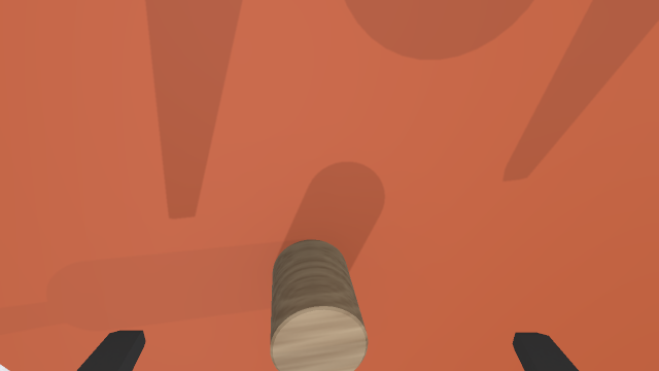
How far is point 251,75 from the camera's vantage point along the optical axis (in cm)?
11.5

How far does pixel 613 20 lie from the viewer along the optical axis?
121mm

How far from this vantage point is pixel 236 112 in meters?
0.12

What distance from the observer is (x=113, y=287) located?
0.13m

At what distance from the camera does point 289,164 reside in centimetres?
12.5

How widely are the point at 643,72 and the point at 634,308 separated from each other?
94mm

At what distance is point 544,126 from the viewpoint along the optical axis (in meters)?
0.13

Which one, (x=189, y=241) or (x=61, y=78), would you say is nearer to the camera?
(x=61, y=78)

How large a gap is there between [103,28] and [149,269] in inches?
2.87

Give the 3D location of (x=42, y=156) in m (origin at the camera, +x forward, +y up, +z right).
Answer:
(0.116, 0.008, -0.082)

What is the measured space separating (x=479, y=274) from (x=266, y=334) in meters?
0.08

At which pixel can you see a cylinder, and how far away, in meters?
(315,311), 0.100 meters

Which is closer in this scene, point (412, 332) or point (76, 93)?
point (76, 93)

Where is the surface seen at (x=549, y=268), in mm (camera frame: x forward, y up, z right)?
(150, -31, 81)

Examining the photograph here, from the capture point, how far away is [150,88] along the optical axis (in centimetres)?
11.3

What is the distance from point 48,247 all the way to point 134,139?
0.148 ft

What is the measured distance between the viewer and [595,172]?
0.14 meters

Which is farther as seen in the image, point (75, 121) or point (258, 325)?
point (258, 325)
